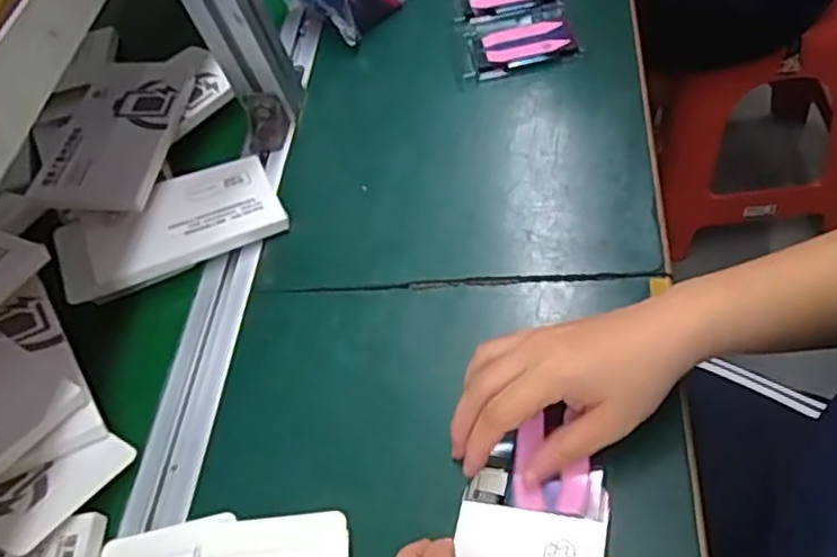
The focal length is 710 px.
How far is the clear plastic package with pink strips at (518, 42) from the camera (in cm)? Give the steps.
Opposite edges: (473, 60), (573, 31)
True span ≈ 9.5 cm
Span in pixels = √((573 − 473)² + (60 − 31)²) = 104 px
Depth = focal length × true span ÷ span in pixels = 710 × 9.5 ÷ 104 = 64.9 cm
